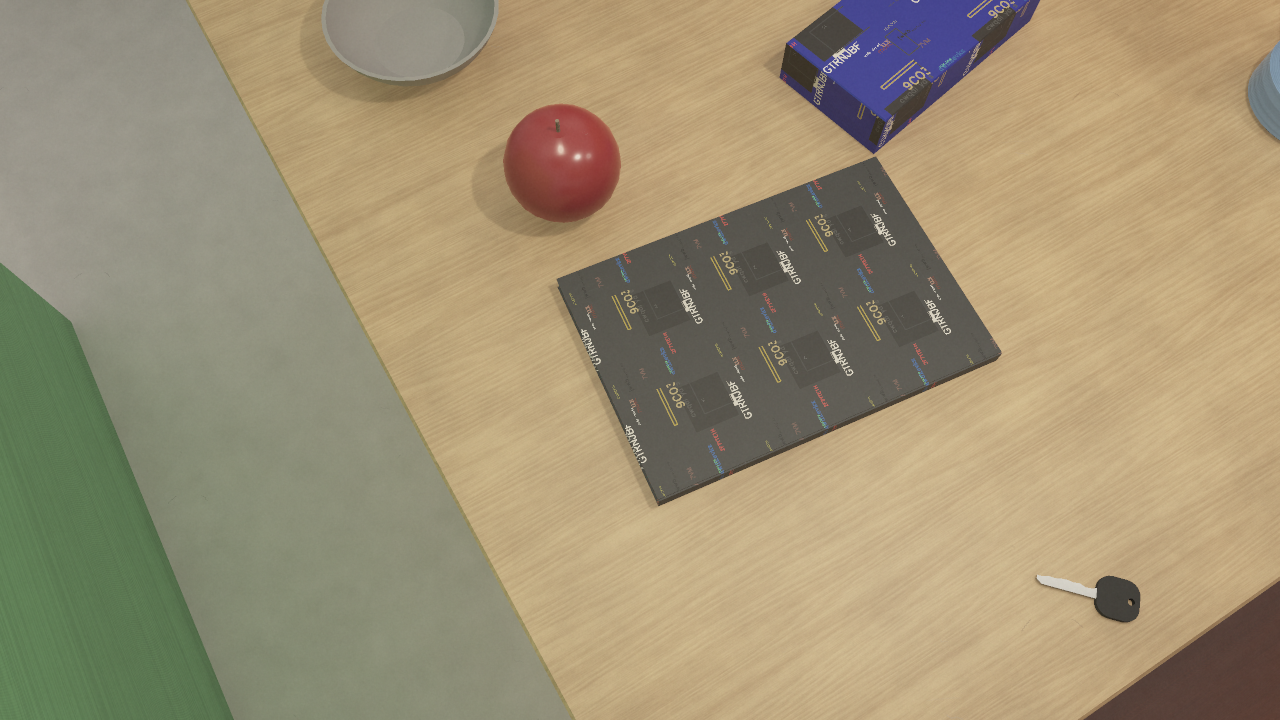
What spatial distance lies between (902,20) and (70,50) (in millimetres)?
1358

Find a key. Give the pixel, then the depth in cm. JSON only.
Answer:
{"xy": [1103, 595], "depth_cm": 56.8}

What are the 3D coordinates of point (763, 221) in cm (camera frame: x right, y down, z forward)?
(8.1, -9.1, 65.8)

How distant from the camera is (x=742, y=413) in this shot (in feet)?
1.980

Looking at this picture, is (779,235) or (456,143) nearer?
(779,235)

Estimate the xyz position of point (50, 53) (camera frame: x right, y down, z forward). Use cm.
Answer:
(-89.7, -46.6, 151.9)

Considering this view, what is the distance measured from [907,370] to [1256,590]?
231mm

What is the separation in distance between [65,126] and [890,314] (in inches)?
52.77

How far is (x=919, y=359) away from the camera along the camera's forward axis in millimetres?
618

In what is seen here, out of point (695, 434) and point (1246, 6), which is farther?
point (1246, 6)

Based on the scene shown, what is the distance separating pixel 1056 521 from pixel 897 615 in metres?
0.113

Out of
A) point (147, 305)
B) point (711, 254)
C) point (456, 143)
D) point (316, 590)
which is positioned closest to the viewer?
point (711, 254)

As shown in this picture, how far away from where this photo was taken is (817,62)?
678 mm

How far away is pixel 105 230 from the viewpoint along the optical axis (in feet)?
4.572

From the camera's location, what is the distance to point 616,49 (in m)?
0.730

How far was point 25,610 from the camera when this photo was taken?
805mm

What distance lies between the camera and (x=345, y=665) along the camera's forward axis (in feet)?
3.803

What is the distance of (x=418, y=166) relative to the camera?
68.9cm
